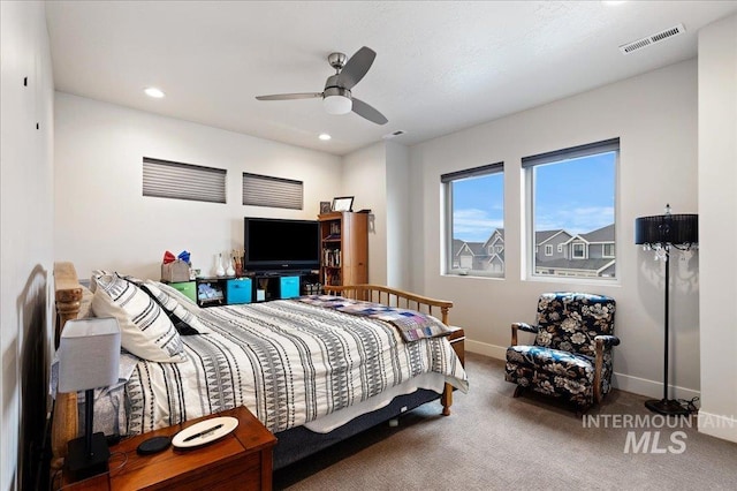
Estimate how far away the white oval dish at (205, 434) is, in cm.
146.8
